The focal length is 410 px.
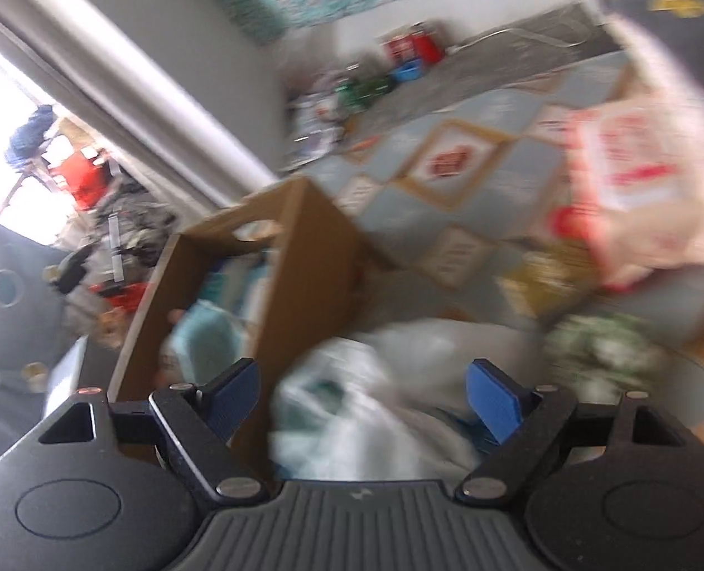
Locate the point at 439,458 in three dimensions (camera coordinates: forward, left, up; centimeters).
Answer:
(25.2, -5.6, -11.3)

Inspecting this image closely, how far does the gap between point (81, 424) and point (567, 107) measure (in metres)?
0.555

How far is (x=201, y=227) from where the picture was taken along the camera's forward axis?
60.6 cm

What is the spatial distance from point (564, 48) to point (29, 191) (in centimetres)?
289.4

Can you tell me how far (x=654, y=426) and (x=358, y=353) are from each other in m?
0.269

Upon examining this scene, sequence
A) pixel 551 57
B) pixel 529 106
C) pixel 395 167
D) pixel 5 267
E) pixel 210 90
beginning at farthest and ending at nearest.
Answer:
pixel 5 267, pixel 210 90, pixel 551 57, pixel 395 167, pixel 529 106

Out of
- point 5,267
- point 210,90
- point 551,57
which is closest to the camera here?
point 551,57

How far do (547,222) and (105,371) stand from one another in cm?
149.3

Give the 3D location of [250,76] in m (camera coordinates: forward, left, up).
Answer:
(1.707, 0.469, 0.947)

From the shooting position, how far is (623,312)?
0.295 metres

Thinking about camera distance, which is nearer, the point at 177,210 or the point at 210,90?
the point at 210,90

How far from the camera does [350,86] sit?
169.9cm

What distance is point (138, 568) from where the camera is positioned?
3.9 cm

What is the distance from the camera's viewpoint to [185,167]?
5.399ft

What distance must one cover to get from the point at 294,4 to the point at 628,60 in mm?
1592

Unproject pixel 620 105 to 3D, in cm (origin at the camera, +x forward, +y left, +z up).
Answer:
(33.1, -27.0, 18.0)

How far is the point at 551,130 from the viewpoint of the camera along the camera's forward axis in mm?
443

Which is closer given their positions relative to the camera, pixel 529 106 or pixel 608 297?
pixel 608 297

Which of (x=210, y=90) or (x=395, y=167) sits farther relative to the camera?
(x=210, y=90)

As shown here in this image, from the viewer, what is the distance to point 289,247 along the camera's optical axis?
0.426 meters

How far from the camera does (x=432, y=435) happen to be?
0.266m

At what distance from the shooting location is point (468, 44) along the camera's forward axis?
1.550 metres

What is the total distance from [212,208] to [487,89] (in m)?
1.295
